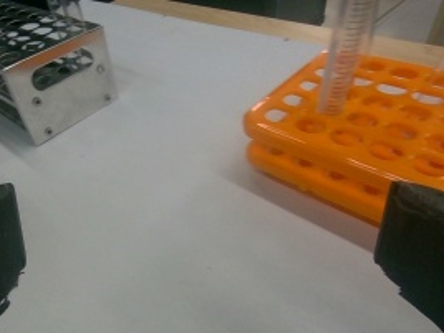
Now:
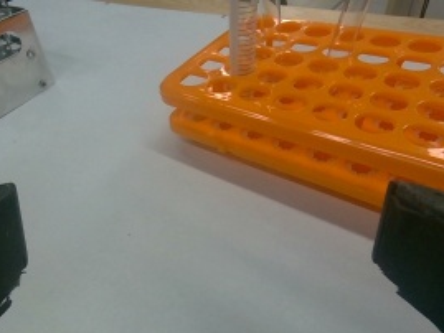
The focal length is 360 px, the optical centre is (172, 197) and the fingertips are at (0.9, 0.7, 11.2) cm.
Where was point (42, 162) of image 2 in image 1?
[111, 180]
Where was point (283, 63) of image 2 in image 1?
[367, 103]
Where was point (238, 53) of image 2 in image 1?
[329, 91]
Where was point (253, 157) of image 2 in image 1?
[334, 198]
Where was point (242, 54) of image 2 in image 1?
[332, 92]
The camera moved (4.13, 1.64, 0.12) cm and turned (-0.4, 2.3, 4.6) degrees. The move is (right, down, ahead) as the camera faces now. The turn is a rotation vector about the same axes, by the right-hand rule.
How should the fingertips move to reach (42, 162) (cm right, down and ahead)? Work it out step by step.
Same point in image 1: (111, 180)
Lens distortion: small
With the camera's turn undone = (111, 180) rotated by (0.4, -2.3, -4.6) degrees = (95, 183)
Parallax in x = 95 - 42 = 53 px
Pixels from centre = 95 - 172 = -77 px
Depth = (focal length * move right - pixels from centre * move ahead) / parallax = (360 * 4.13 - (-77) * 0.12) / 53 = (1486.8 - (-9.24)) / 53 = 1496.04 / 53 = 28.2 cm
Right of the camera = (x - centre x) * depth / focal length = (42 - 172) * 28.2 / 360 = -10.2 cm
Down from the camera = (y - centre y) * depth / focal length = (162 - 197) * 28.2 / 360 = -2.7 cm
Offset = (right, down, depth) - fingertips = (-10.2, -2.7, 28.2) - (0.9, 0.7, 11.2) = (-11.1, -3.4, 17.0) cm
Would closing now pinch that exact spot? no
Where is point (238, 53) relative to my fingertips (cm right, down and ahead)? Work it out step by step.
Same point in image 1: (329, 91)
Lens distortion: small
With the camera's turn undone = (329, 91) rotated by (0.4, -2.3, -4.6) degrees = (304, 78)
Parallax in x = 304 - 238 = 66 px
Pixels from centre = 304 - 172 = 132 px
Depth = (focal length * move right - pixels from centre * move ahead) / parallax = (360 * 4.13 - 132 * 0.12) / 66 = (1486.8 - 15.84) / 66 = 1470.96 / 66 = 22.3 cm
Right of the camera = (x - centre x) * depth / focal length = (238 - 172) * 22.3 / 360 = 4.1 cm
Down from the camera = (y - centre y) * depth / focal length = (53 - 197) * 22.3 / 360 = -8.9 cm
Offset = (right, down, depth) - fingertips = (4.1, -8.9, 22.3) - (0.9, 0.7, 11.2) = (3.2, -9.6, 11.1) cm
Would closing now pinch that exact spot? no
